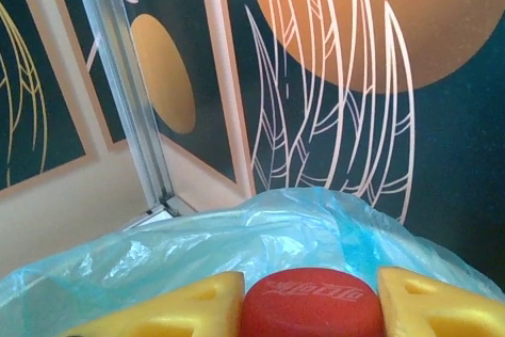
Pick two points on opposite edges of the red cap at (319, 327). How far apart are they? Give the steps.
Physical size ≈ 2.7 cm
Opposite edges: (241, 327), (383, 327)
Size in the image = 383 - 241 = 142 px
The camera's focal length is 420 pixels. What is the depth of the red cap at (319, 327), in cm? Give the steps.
Distance = focal length * physical size / size in the image = 420 * 2.7 / 142 = 8.0 cm
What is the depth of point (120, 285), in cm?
21.0
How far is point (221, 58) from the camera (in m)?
0.460
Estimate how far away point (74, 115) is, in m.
0.630
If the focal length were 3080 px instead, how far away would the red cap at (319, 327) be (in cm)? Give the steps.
Distance = focal length * physical size / size in the image = 3080 * 2.7 / 142 = 58.6 cm
